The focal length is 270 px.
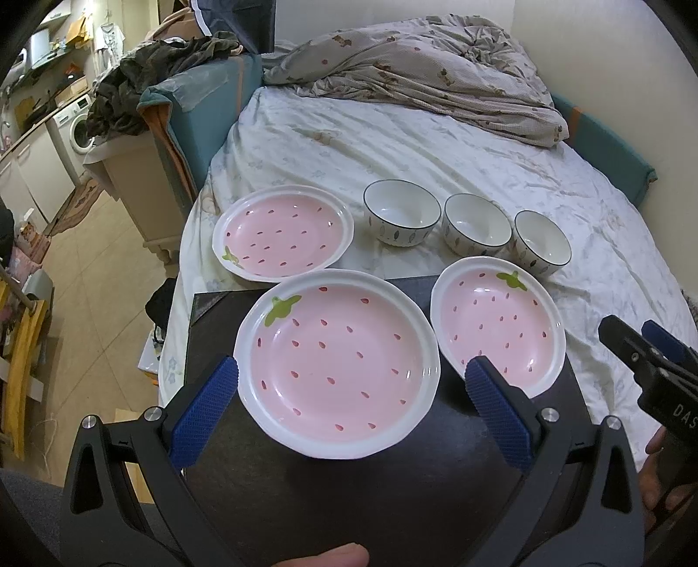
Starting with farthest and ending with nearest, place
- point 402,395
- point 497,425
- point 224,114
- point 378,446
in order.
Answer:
point 224,114 → point 402,395 → point 378,446 → point 497,425

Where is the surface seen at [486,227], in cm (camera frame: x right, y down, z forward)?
(23.1, -9.0, 41.2)

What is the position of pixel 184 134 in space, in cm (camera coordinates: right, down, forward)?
(-28.0, -24.6, 33.9)

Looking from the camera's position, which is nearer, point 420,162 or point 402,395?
point 402,395

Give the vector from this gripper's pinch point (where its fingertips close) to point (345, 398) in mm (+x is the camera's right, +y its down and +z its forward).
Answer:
(-5, 79, 112)

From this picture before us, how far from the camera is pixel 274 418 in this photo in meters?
0.208

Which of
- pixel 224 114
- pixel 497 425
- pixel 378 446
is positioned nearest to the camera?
pixel 497 425

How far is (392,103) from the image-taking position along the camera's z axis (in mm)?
807

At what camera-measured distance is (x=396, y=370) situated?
0.261 meters

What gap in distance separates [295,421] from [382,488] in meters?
0.106

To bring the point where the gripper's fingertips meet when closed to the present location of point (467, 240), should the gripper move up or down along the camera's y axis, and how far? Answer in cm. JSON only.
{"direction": "up", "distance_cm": 9.0}

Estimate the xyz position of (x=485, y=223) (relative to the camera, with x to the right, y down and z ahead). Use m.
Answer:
(0.228, -0.097, 0.408)

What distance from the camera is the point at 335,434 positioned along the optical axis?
0.213 metres

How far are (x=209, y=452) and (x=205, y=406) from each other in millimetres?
195

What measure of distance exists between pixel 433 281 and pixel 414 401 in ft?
0.555

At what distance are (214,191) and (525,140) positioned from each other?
3.210 feet

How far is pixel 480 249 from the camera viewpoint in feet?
1.116

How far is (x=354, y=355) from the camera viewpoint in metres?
0.271

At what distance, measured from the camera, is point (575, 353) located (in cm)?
27.8

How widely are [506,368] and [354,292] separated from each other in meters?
0.204

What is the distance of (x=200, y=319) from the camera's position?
0.284 m

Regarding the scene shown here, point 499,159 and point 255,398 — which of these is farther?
point 499,159

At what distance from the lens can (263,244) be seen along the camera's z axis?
1.200ft

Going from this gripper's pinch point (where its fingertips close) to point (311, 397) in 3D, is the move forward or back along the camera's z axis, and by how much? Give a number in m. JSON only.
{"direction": "forward", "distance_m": 0.110}

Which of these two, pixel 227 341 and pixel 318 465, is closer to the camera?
pixel 318 465

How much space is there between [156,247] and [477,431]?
107.8cm

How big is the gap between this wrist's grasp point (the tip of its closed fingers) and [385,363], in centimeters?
15.0
